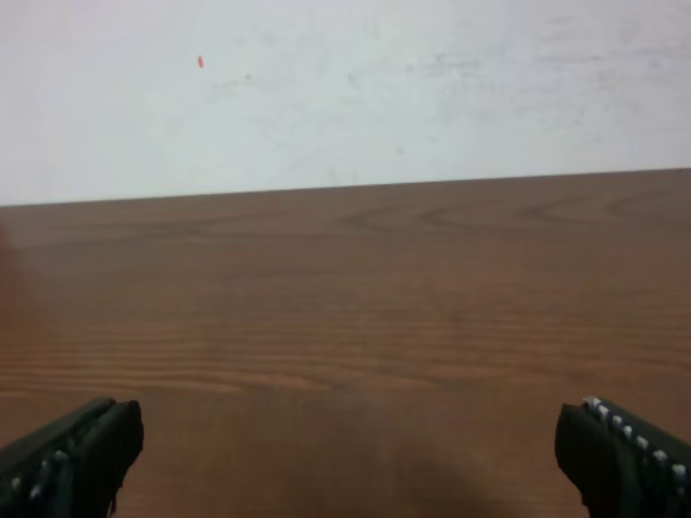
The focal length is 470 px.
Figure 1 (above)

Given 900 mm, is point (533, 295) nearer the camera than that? yes
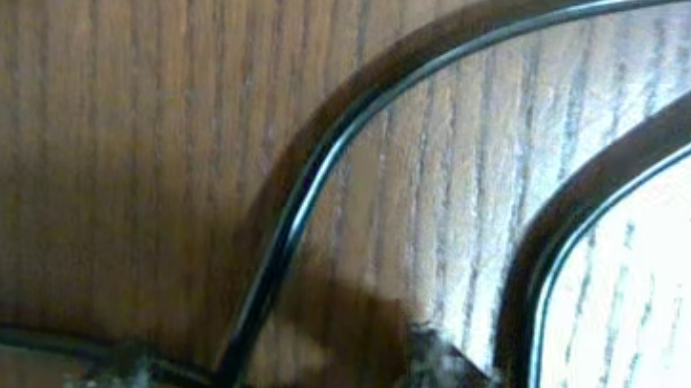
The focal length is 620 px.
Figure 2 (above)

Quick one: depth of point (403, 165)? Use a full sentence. Point (403, 165) appears at a camera distance of 96 mm.
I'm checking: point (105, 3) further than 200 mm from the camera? no
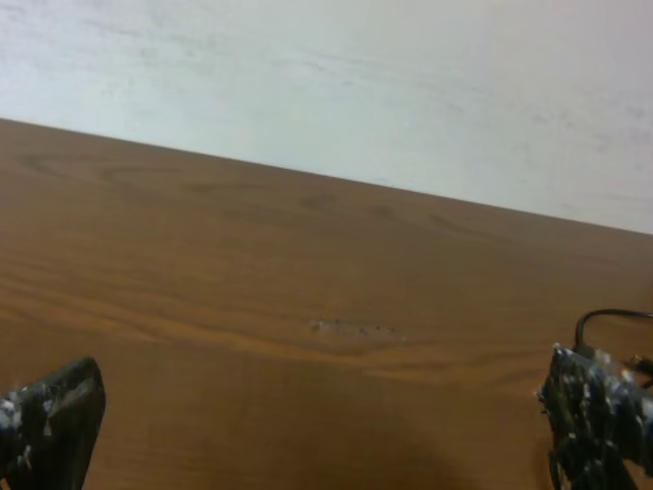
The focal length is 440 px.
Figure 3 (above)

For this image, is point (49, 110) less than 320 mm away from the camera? no
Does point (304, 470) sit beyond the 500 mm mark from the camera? no
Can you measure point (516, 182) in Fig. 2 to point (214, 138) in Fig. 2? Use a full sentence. As the crow flies, point (516, 182) in Fig. 2 to point (214, 138) in Fig. 2 is 46 mm.
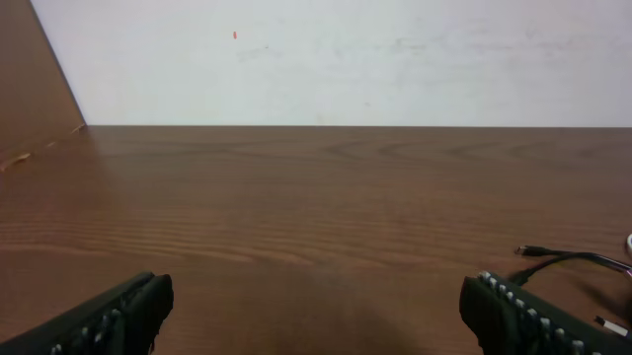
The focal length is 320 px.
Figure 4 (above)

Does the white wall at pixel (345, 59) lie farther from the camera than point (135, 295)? yes
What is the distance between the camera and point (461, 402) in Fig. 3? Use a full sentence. The estimated depth of point (461, 402) in Fig. 3 from the camera is 322 mm.
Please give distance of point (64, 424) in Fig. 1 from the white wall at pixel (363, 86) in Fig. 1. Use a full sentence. The actual distance between point (64, 424) in Fig. 1 and the white wall at pixel (363, 86) in Fig. 1 is close to 519 mm.
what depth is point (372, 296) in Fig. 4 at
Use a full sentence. Point (372, 296) in Fig. 4 appears at a camera distance of 285 mm.
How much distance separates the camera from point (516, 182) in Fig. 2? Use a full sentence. Point (516, 182) in Fig. 2 has a depth from the camera of 97 mm.
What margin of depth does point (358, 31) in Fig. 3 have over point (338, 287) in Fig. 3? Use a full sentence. Relative to the camera, point (358, 31) in Fig. 3 is deeper than point (338, 287) in Fig. 3 by 107 mm.
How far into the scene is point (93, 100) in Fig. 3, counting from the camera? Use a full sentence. Point (93, 100) in Fig. 3 has a depth from the camera of 551 mm.
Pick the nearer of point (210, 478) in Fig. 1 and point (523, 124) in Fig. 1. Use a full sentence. Looking at point (210, 478) in Fig. 1 and point (523, 124) in Fig. 1, the camera sits closer to point (210, 478) in Fig. 1.
